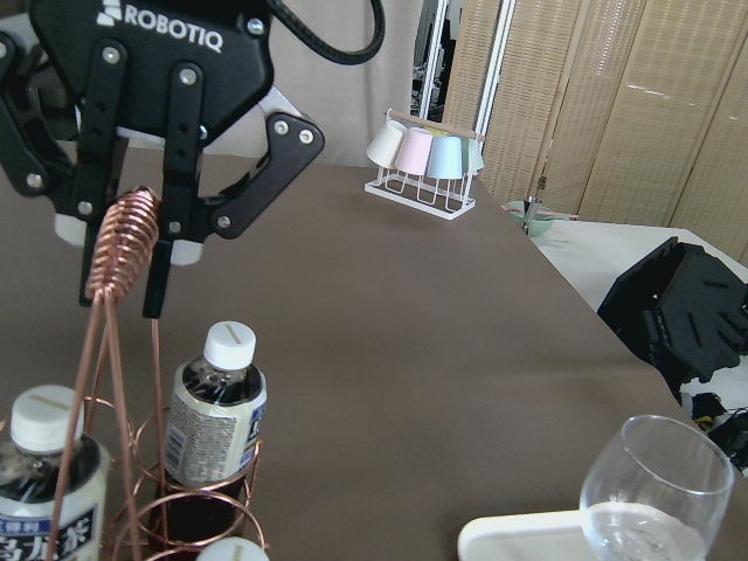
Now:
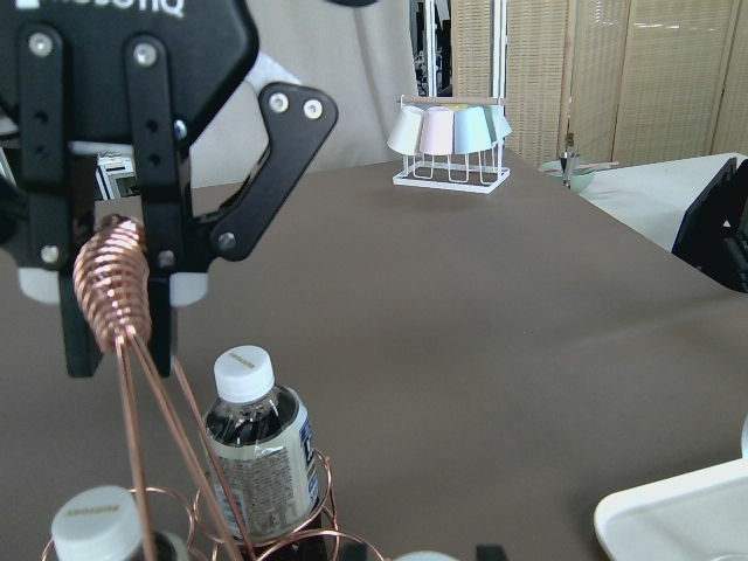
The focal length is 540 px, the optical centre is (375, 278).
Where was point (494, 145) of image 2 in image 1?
[465, 176]
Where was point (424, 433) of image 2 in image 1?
[331, 433]
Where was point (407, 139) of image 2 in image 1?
[385, 152]
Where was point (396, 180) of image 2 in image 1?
[368, 188]
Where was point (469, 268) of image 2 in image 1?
[413, 288]
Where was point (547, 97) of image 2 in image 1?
[529, 138]
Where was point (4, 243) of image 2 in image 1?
moved
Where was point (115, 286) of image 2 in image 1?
moved
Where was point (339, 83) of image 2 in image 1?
[337, 79]
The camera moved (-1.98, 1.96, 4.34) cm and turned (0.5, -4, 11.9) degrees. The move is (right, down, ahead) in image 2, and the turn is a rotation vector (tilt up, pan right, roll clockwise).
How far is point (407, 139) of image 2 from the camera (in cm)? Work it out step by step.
In image 1: (385, 152)
Lens distortion: small
With the camera's turn undone = (385, 152) rotated by (-0.5, 4, -11.9) degrees = (397, 153)
Disparity in y = 153 − 139 = 14 px
Pixels from centre = 153 − 278 = -125 px
Depth = (focal length × move down − pixels from centre × move ahead) / disparity = (540 × 1.96 − (-125) × 4.34) / 14 = (1058.4 − (-542.5)) / 14 = 1600.9 / 14 = 114.4 cm
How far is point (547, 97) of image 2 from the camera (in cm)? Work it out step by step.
In image 1: (529, 138)
Lens distortion: small
With the camera's turn undone = (529, 138) rotated by (-0.5, 4, -11.9) degrees = (537, 107)
Disparity in x = 537 − 547 = -10 px
Pixels from centre = 537 − 375 = 162 px
Depth = (focal length × move right − pixels from centre × move ahead) / disparity = (540 × (-1.98) − 162 × 4.34) / (-10) = (-1069.2 − 703.08) / (-10) = -1772.28 / (-10) = 177.2 cm
